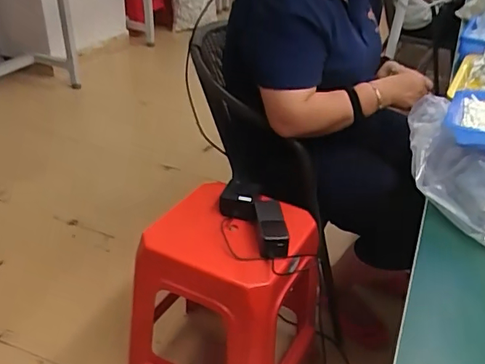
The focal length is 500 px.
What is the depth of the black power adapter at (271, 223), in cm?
101.6
